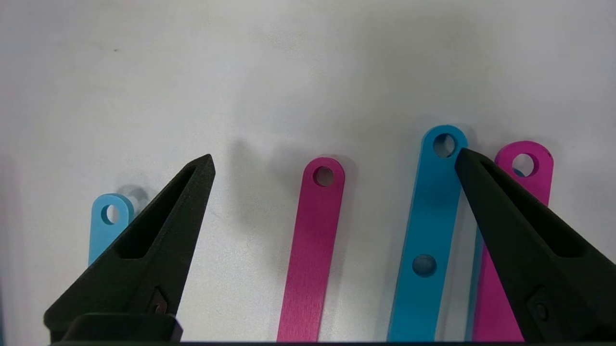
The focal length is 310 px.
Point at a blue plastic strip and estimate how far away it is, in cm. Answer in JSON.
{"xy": [424, 261], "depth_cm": 13.4}
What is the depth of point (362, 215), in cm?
14.1
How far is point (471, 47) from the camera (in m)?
0.134
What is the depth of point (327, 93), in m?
0.143
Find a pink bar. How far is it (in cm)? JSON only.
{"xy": [319, 197], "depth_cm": 13.6}
